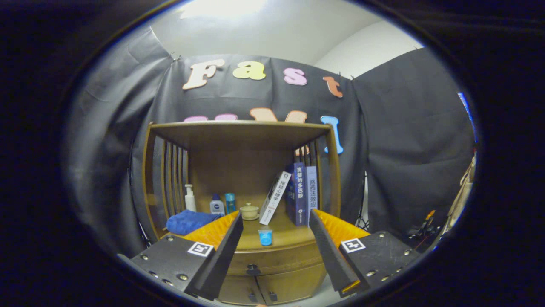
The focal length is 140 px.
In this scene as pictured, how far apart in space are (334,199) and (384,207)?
815 millimetres

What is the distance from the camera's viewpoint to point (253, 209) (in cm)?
53.2

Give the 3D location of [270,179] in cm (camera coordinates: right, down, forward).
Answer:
(-2.2, 11.4, 67.4)

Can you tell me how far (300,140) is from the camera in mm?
522

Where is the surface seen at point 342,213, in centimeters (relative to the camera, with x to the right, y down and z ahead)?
(47.2, 43.3, 82.7)

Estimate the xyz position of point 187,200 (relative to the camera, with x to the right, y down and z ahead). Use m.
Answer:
(-0.363, 0.194, 0.473)

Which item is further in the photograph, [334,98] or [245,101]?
[334,98]

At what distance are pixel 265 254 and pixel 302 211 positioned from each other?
0.723 feet

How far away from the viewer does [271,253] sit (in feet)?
0.937

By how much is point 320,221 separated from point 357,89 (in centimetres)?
145.8

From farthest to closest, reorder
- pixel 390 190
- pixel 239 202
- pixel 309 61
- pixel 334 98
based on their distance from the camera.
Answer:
pixel 309 61 > pixel 334 98 > pixel 390 190 > pixel 239 202

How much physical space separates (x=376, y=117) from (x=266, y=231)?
3.834 feet

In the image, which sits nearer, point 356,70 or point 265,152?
point 265,152

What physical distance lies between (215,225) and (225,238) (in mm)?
24

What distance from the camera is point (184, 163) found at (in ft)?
1.770

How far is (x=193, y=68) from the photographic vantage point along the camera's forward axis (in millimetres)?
679

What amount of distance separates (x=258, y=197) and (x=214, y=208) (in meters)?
0.221

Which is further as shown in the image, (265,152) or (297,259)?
(265,152)

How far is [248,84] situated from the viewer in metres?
0.785

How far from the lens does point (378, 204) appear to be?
80.7 cm

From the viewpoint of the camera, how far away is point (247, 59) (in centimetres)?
81.8

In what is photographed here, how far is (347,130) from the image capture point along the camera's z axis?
92.6 centimetres

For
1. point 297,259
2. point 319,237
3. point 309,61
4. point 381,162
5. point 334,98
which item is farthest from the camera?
point 309,61
